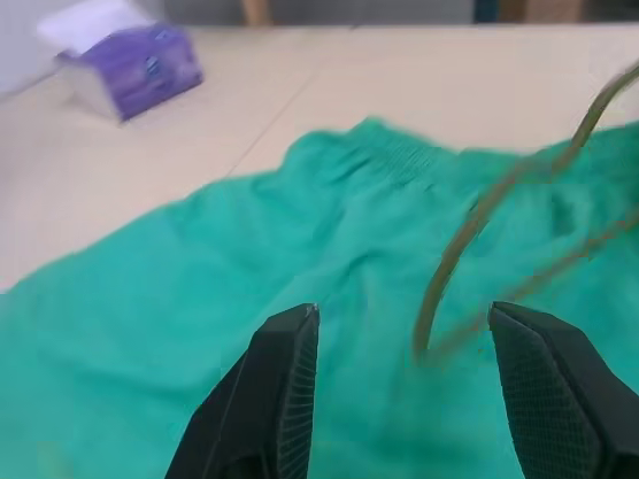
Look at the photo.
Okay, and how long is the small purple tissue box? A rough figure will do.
140 mm.
